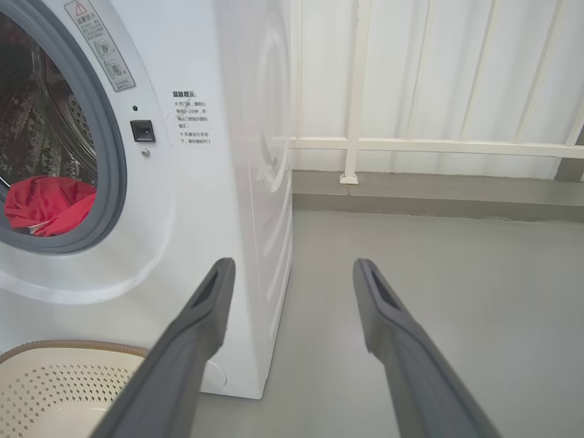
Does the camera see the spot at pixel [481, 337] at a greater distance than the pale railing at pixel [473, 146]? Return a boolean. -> false
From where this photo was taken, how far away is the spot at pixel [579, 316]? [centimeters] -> 67.3
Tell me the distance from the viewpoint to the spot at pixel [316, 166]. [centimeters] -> 129.8
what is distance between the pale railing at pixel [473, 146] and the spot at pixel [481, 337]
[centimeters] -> 75.9
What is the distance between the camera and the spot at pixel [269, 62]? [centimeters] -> 41.8
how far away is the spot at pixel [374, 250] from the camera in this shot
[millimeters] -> 929
